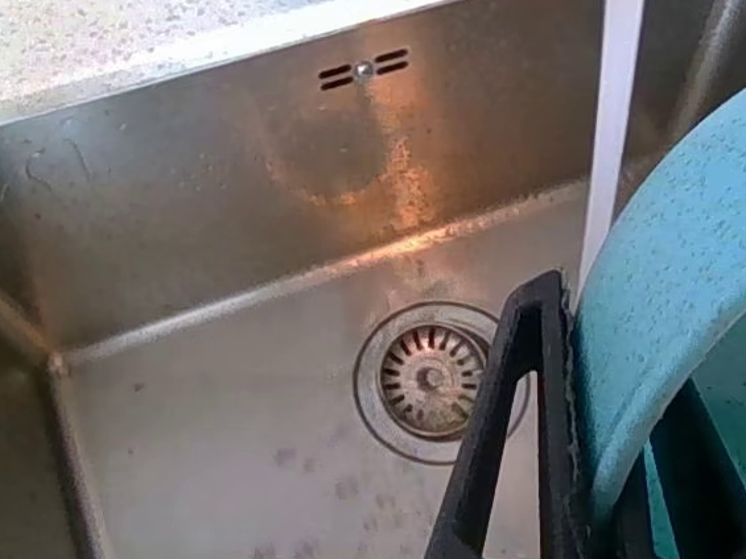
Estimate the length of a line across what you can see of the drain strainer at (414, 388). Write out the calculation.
Physical size ≈ 11.4 cm
Edges: (395, 451), (441, 302)
Apparent size = √((441 - 395)² + (451 - 302)²) = 156 px
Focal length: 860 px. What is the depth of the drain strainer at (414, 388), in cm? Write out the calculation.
Distance from the camera = focal length · physical size / apparent size = 860 · 11.4 / 156 = 62.8 cm
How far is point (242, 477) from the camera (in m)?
0.566
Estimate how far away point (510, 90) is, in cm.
54.0
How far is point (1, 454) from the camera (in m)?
0.476
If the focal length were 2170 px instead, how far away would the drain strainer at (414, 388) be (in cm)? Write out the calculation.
Distance from the camera = focal length · physical size / apparent size = 2170 · 11.4 / 156 = 158.6 cm
